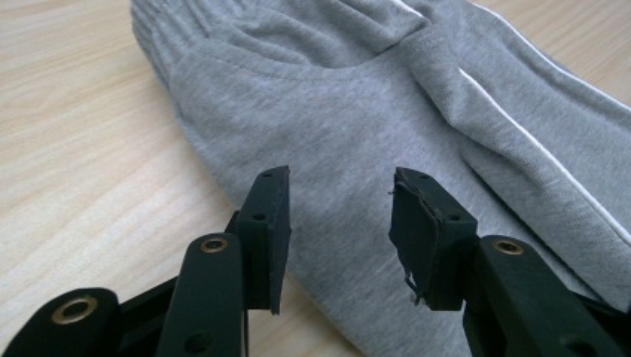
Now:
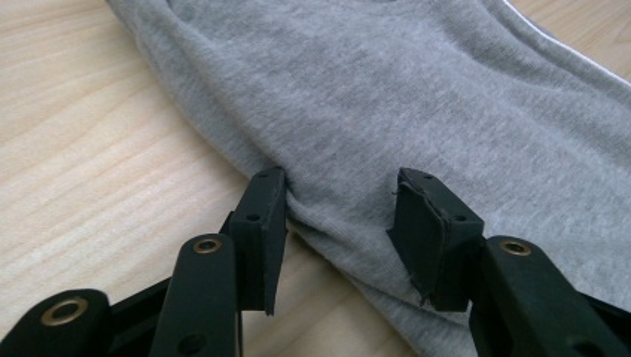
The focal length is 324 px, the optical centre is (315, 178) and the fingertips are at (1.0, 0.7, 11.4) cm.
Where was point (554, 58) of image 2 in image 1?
[569, 91]
